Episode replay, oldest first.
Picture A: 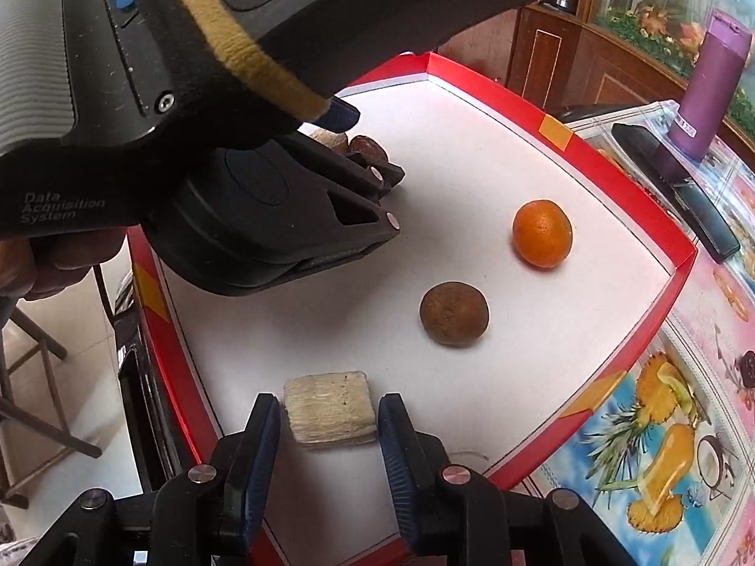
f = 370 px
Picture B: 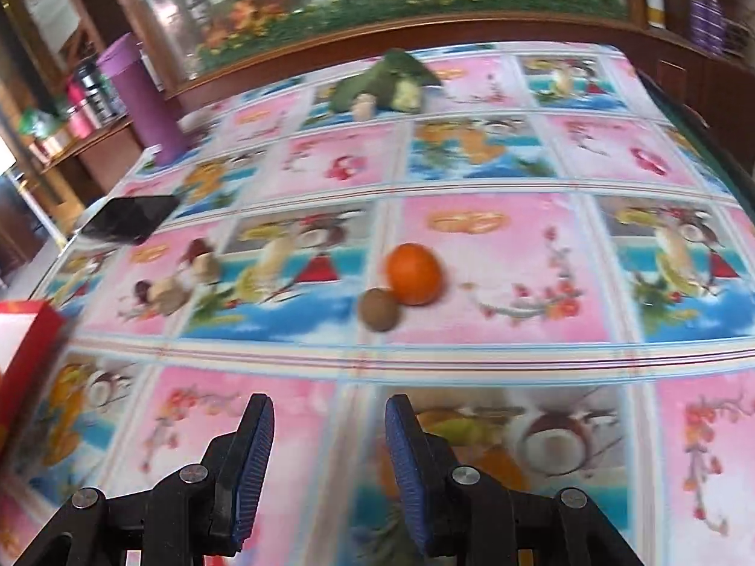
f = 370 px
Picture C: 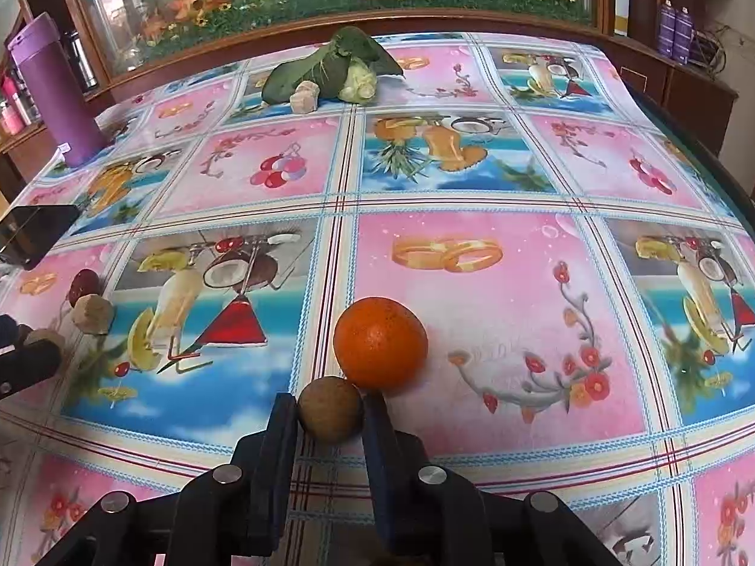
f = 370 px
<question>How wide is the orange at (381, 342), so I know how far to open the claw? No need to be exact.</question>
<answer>Close to 32 mm.</answer>
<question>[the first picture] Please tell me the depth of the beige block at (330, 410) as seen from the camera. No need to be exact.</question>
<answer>Maybe 111 mm.</answer>
